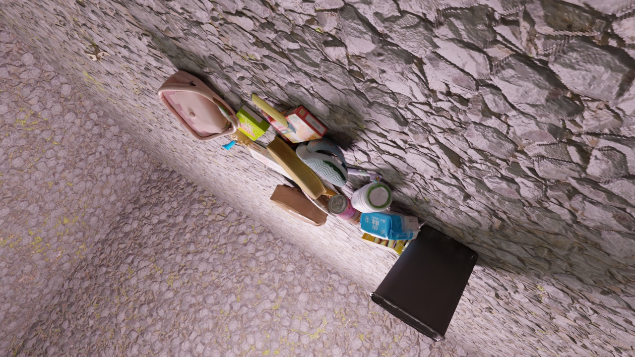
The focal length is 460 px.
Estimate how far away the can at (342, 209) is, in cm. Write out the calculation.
Endpoints: (327, 201), (360, 217)
Actual size ≈ 10.0 cm
Size in pixels = √((360 - 327)² + (217 - 201)²) = 37 px
Depth = focal length × actual size / size in pixels = 460 × 10.0 / 37 = 124.3 cm
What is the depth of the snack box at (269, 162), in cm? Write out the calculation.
Endpoints: (248, 149), (291, 178)
Actual size ≈ 16.1 cm
Size in pixels = √((291 - 248)² + (178 - 149)²) = 52 px
Depth = focal length × actual size / size in pixels = 460 × 16.1 / 52 = 142.4 cm
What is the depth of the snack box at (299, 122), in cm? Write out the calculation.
Endpoints: (263, 113), (327, 130)
Actual size ≈ 14.4 cm
Size in pixels = √((327 - 263)² + (130 - 113)²) = 66 px
Depth = focal length × actual size / size in pixels = 460 × 14.4 / 66 = 100.4 cm
